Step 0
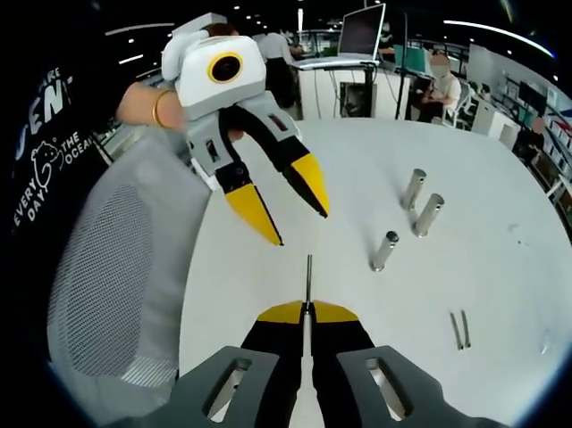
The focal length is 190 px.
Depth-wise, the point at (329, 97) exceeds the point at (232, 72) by 154.3 cm.
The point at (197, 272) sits 22.0 cm from the camera.
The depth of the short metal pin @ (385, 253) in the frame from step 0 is 16.7 cm.
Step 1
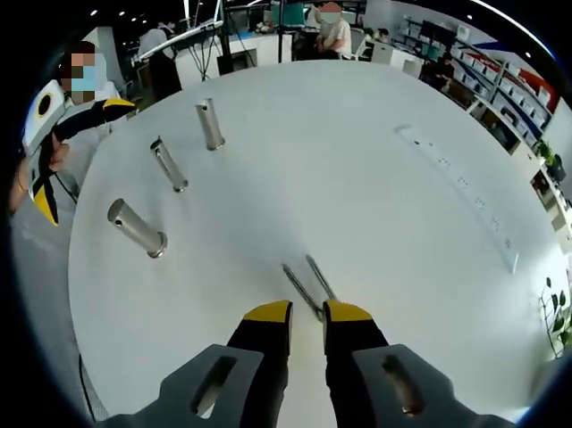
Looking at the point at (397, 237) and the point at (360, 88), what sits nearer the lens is the point at (397, 237).
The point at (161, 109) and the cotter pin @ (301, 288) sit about 47.1 cm from each other.
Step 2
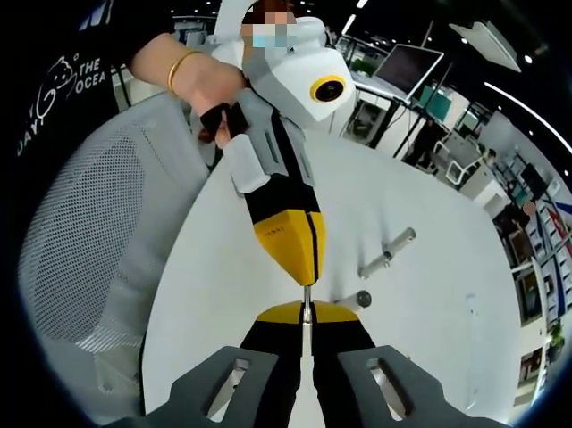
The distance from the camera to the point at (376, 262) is 22.2 cm.
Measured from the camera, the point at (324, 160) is 40.8 cm away.
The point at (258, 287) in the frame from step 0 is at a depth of 20.4 cm.
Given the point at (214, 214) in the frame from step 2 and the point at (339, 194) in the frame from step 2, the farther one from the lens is the point at (339, 194) in the frame from step 2.
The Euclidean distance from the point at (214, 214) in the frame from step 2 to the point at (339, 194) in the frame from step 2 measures 22.2 cm.
